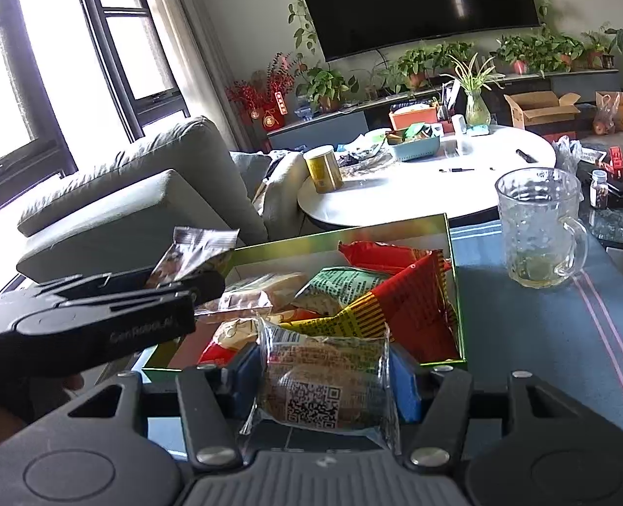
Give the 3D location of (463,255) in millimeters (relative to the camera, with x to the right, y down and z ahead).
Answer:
(178, 2, 400)

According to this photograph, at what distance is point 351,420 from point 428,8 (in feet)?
8.639

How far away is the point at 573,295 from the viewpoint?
0.919 ft

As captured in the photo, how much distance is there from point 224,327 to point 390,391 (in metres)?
0.241

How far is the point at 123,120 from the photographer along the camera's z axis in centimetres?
171.8

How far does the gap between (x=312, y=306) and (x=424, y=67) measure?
227.2 centimetres

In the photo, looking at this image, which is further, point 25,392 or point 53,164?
point 53,164

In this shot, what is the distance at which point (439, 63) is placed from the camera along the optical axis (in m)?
2.058

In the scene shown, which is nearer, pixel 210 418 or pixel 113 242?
pixel 210 418

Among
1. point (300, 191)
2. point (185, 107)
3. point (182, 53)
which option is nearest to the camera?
point (300, 191)

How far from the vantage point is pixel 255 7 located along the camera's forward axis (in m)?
2.128

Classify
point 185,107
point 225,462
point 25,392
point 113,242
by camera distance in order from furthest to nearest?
point 185,107 > point 113,242 > point 25,392 > point 225,462

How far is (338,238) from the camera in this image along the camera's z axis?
0.409 metres

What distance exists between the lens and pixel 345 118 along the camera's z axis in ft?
7.509

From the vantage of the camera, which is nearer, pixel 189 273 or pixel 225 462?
pixel 225 462

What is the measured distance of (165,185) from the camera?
55.4cm

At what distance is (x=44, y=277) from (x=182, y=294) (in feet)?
2.653

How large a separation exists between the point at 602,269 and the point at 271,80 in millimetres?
2401

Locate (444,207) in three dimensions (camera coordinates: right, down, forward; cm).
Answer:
(27.6, -9.7, 72.1)

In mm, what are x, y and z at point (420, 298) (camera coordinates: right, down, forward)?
(78, 32, 252)

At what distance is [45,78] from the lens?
120.1 centimetres

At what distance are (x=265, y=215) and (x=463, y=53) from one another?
1.975 m

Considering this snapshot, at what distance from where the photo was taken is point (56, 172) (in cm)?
122.9
